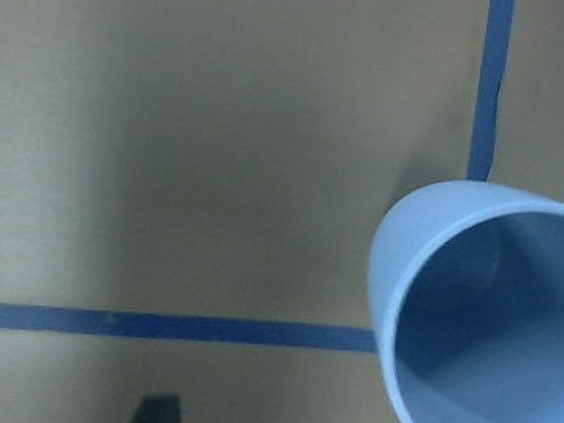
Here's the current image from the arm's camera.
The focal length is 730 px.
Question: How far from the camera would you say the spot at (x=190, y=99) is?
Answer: 28.3 cm or so.

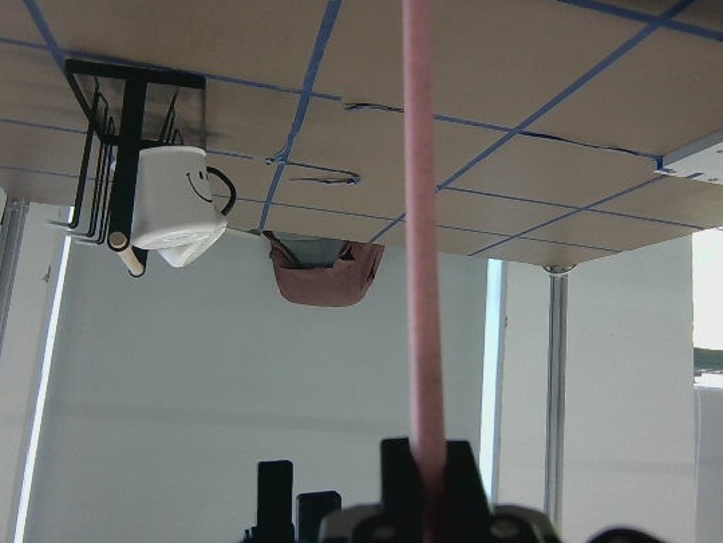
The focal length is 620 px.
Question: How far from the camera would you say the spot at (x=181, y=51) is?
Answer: 57.8 cm or so.

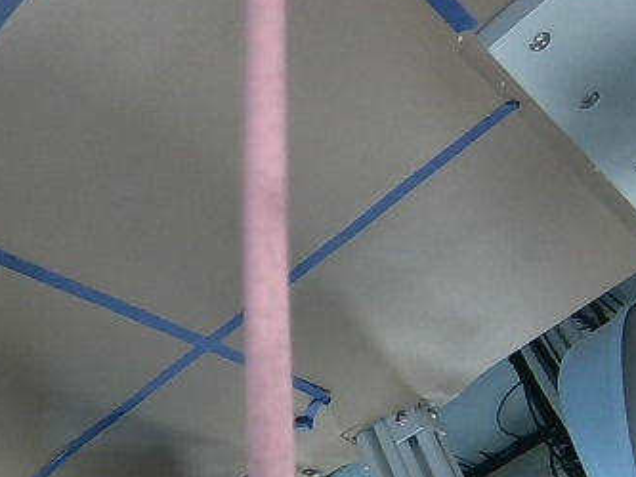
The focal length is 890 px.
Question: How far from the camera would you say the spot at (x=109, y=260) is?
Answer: 48.7 cm or so.

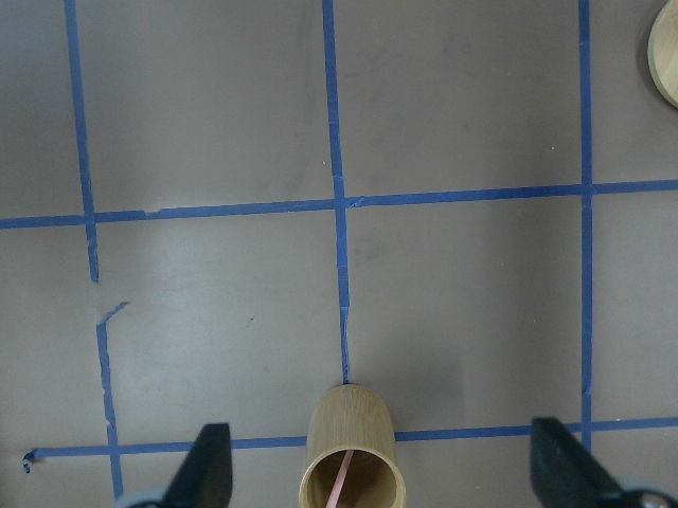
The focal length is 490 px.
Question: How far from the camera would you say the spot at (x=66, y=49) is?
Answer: 46.9 cm or so.

